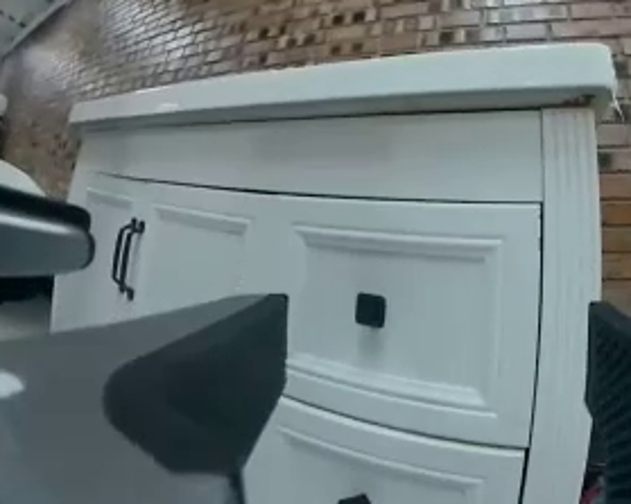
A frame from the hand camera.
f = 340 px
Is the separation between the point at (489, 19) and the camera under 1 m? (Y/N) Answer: Y
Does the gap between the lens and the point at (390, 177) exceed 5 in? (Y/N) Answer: Y
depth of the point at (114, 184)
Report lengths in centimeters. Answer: 61.4
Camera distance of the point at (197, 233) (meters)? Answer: 0.464
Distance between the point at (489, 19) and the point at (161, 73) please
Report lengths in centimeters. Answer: 144.5
